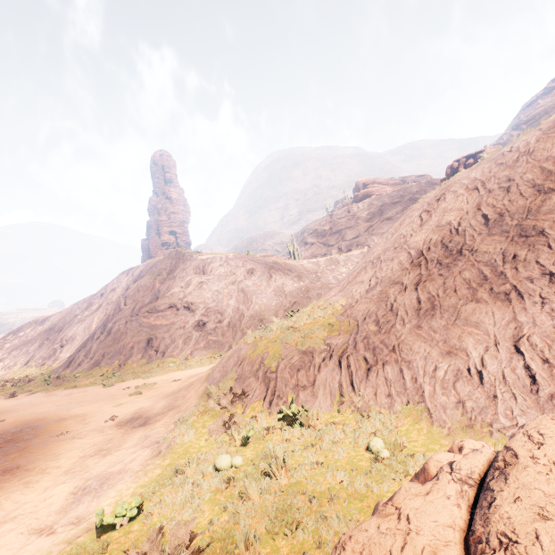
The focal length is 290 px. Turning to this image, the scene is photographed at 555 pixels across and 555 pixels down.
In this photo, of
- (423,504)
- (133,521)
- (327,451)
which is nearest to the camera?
(423,504)

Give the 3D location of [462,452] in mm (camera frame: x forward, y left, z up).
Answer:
(2537, -1622, -1539)

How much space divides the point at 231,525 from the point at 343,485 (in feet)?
6.30

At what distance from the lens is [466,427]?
19.1 feet

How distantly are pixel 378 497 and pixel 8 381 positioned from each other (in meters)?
38.5

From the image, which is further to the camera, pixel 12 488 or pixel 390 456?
pixel 12 488

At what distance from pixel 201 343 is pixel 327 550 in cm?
2067

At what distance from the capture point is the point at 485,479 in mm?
1992

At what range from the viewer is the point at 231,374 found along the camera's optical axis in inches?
426

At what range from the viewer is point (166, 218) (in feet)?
207

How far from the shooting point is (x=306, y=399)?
27.8ft

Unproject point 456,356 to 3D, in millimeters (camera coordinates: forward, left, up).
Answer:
(6985, -4330, -1915)

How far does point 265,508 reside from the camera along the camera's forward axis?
4.52 m

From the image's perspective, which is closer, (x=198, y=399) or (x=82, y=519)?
(x=82, y=519)

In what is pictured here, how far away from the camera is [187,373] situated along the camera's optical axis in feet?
56.7

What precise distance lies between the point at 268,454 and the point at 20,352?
50604 millimetres

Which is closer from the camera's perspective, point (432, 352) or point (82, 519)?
point (82, 519)

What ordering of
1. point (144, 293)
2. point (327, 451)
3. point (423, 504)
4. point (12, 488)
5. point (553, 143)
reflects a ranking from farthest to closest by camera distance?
point (144, 293) → point (553, 143) → point (12, 488) → point (327, 451) → point (423, 504)

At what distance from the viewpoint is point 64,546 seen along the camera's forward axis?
15.2ft

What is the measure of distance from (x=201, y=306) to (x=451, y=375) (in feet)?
72.8

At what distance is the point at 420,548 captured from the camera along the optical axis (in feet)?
5.42

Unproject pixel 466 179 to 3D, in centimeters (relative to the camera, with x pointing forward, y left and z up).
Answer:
(1183, -777, 403)

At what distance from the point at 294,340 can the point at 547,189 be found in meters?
8.98
